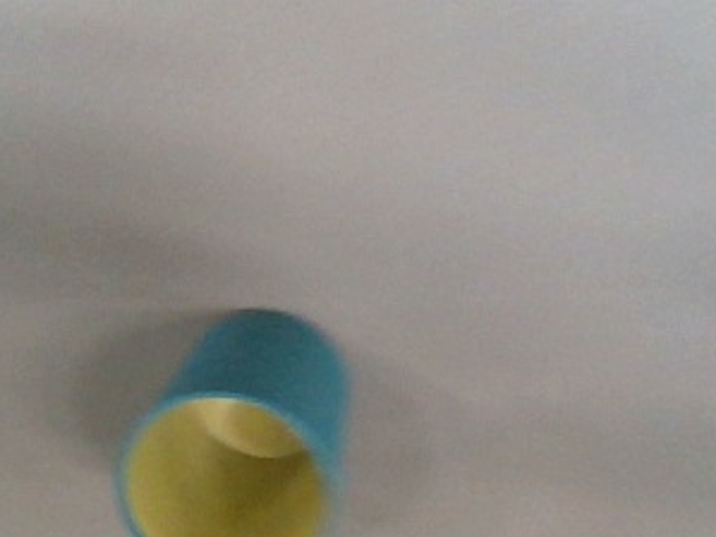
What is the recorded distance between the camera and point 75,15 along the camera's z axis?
376 mm

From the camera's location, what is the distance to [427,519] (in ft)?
1.432

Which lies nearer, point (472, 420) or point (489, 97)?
point (489, 97)

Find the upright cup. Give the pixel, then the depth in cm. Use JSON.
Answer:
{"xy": [238, 478], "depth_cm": 39.7}

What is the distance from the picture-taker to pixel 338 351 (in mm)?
414

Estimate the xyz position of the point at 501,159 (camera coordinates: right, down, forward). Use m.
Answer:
(0.059, -0.045, 0.383)

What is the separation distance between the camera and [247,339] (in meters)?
0.378

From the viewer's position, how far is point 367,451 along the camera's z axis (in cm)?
42.8

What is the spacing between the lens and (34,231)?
40.7cm

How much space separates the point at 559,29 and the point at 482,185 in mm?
68

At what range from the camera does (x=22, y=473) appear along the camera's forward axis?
445mm

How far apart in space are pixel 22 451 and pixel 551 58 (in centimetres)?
30.2

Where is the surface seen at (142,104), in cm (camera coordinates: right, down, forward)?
(-9.0, -6.9, 38.5)

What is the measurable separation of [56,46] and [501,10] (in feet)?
0.599

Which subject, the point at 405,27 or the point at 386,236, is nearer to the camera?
the point at 405,27

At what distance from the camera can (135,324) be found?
41.6 centimetres

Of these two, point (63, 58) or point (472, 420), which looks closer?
point (63, 58)

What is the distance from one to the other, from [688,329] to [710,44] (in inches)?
4.67
